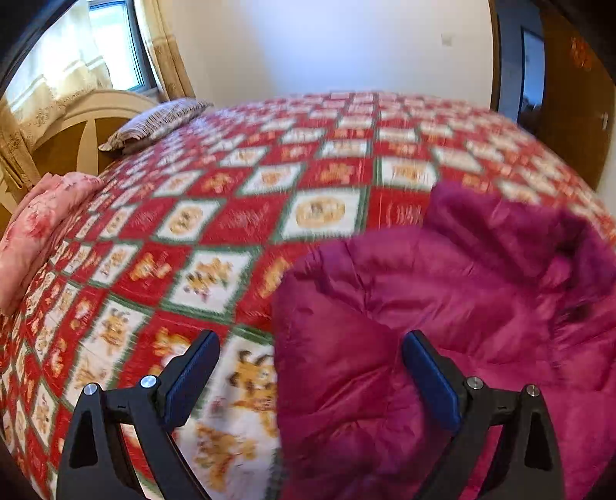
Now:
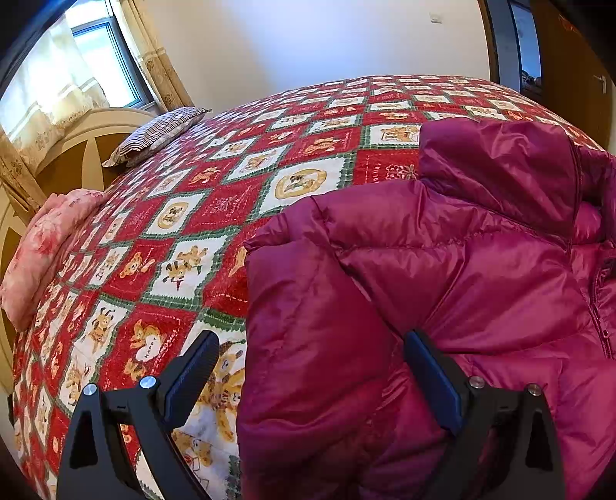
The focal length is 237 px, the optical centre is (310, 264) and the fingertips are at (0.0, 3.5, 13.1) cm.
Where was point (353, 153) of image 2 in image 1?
[367, 189]
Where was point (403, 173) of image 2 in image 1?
[412, 214]
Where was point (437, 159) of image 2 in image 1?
[446, 217]
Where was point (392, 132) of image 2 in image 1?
[402, 170]
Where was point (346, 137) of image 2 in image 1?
[359, 169]
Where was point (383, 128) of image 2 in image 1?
[393, 163]
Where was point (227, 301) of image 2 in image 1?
[264, 320]
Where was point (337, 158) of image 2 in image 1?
[353, 191]
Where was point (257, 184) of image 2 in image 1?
[276, 204]
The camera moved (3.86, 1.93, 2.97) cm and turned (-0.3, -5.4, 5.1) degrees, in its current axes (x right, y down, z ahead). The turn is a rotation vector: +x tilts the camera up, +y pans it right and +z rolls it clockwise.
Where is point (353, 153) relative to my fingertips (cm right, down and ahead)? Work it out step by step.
Same point in image 1: (367, 189)
Lens distortion: small
Without the rotation = (367, 189) rotated by (0.3, 5.4, -5.1) degrees = (384, 180)
Disparity in x = 384 - 353 = 31 px
Pixels from centre = 384 - 310 = 74 px
Depth = (focal length * move right - pixels from centre * move ahead) / disparity = (237 * 3.86 - 74 * 2.97) / 31 = (914.82 - 219.78) / 31 = 695.04 / 31 = 22.4 cm
Right of the camera: about 4.4 cm
Down from the camera: about -11.5 cm
Offset = (right, down, depth) - fingertips = (4.4, -11.5, 22.4) - (0.0, 3.5, 13.1) = (4.4, -15.0, 9.3) cm
Is that point where the fingertips would close? no
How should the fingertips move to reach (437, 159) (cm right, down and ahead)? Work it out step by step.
Same point in image 1: (446, 217)
Lens distortion: too large to triangulate
Estimated depth: about 12.7 cm
Right of the camera: about 8.3 cm
Down from the camera: about -6.9 cm
Offset = (right, down, depth) - fingertips = (8.3, -6.9, 12.7) - (0.0, 3.5, 13.1) = (8.3, -10.4, -0.4) cm
Is that point where the fingertips would close? no
